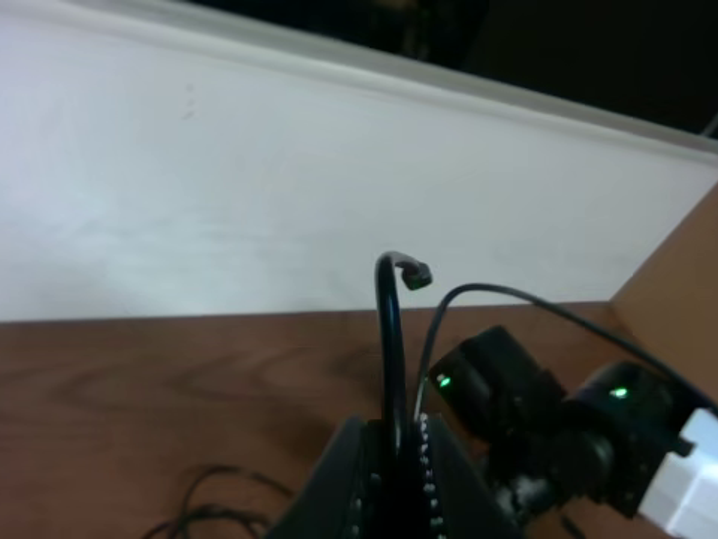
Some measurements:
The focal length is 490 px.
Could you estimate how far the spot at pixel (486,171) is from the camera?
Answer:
About 66 cm.
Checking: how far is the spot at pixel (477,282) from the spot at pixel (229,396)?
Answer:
About 45 cm.
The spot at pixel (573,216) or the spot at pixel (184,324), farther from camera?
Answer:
The spot at pixel (573,216).
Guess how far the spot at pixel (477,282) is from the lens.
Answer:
About 83 cm.
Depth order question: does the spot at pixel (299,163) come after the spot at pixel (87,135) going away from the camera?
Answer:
Yes.
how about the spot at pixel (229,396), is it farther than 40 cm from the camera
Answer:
Yes.
